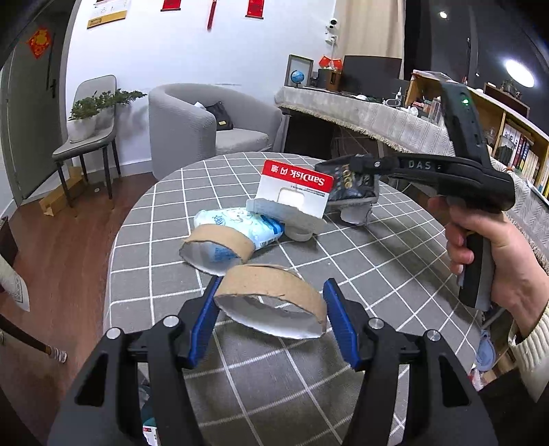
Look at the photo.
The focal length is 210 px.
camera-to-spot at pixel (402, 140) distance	29 in
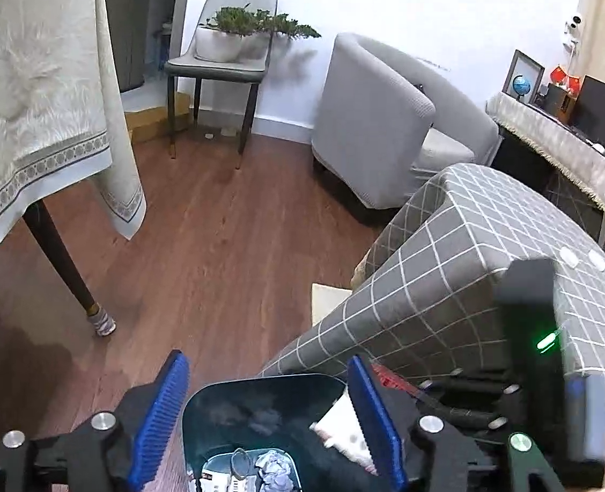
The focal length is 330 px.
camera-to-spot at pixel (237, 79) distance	45 in
